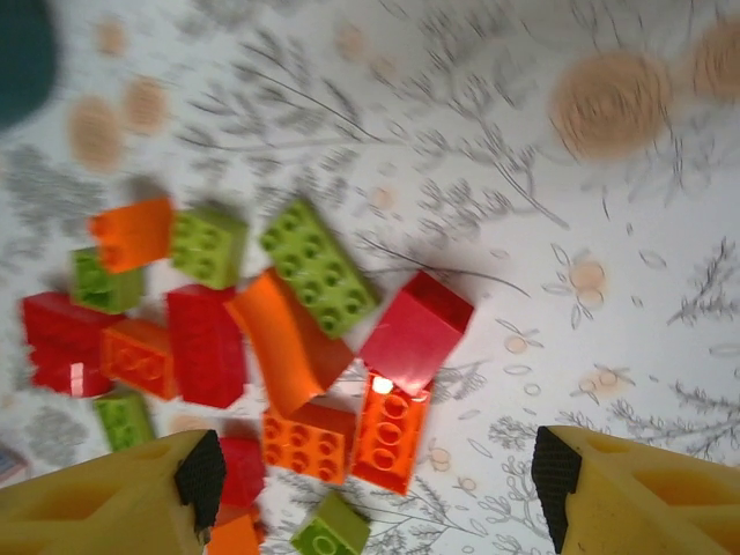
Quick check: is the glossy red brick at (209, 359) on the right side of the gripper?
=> no
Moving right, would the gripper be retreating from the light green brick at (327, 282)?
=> yes
